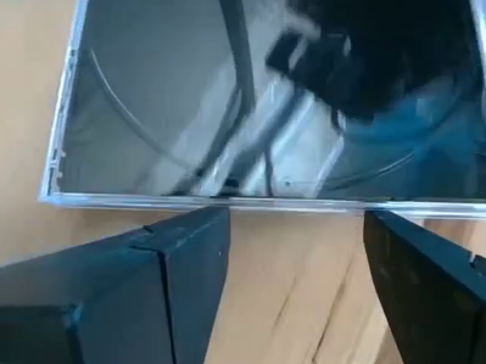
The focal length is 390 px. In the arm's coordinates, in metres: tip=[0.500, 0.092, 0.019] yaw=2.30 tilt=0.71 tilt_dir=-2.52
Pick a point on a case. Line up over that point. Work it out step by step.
Case: pixel (283, 78)
Where the gripper would land: (292, 229)
Gap right in the image: about -0.005 m
Gap up in the image: about 0.044 m
Image right, in the arm's axes = (cos(yaw), sin(yaw)) = (cos(2.30), sin(2.30)) = (-0.666, 0.746)
Image up, in the arm's axes = (-sin(yaw), cos(yaw)) = (-0.746, -0.666)
Move = gap right * image right + gap up * image up = -0.005 * (-0.666, 0.746) + 0.044 * (-0.746, -0.666) = (-0.029, -0.033) m
Goal = tip + move = (0.500, 0.092) + (-0.029, -0.033) = (0.471, 0.059) m
Length of the move = sqrt((-0.029)^2 + (-0.033)^2) = 0.044 m
Lined up already (within 0.02 m)? 0.044 >= 0.02, so no
